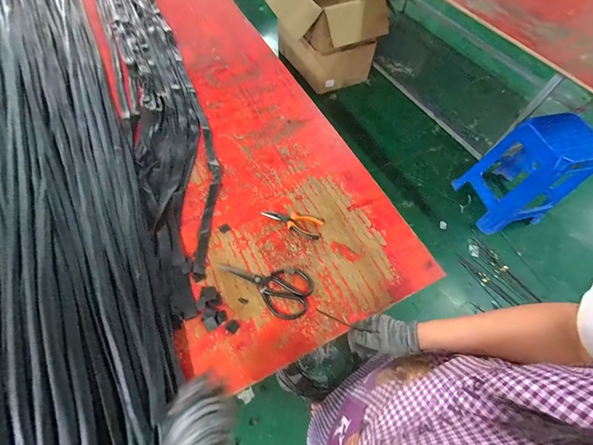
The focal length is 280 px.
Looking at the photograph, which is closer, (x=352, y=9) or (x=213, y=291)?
(x=213, y=291)

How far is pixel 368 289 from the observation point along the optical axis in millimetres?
681

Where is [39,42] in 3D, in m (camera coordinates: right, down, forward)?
(-0.971, -0.677, 1.063)

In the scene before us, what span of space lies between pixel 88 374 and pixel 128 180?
0.471 meters

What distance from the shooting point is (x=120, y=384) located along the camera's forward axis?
51.1 centimetres

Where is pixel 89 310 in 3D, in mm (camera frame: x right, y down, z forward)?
(-420, 178, 571)

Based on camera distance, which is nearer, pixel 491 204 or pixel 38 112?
pixel 38 112

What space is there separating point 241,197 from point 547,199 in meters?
1.689

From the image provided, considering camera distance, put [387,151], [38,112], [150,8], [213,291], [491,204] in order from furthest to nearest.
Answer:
1. [387,151]
2. [491,204]
3. [150,8]
4. [38,112]
5. [213,291]

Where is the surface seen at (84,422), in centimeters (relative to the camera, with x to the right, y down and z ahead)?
(-35.9, 33.9, 47.7)

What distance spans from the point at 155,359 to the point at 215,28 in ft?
4.468

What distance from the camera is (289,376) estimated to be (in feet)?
4.047

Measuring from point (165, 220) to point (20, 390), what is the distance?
15.96 inches

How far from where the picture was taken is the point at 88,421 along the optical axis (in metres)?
0.479

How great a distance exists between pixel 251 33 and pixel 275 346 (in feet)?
4.204

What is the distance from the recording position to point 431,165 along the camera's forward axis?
1.895 m

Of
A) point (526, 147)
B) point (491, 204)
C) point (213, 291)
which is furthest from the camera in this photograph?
point (491, 204)

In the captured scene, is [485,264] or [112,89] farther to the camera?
[485,264]

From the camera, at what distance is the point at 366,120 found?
2.254 metres

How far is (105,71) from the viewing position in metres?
1.047

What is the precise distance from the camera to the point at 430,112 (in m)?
1.980

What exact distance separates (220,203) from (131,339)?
14.79 inches

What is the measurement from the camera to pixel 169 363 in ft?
1.824
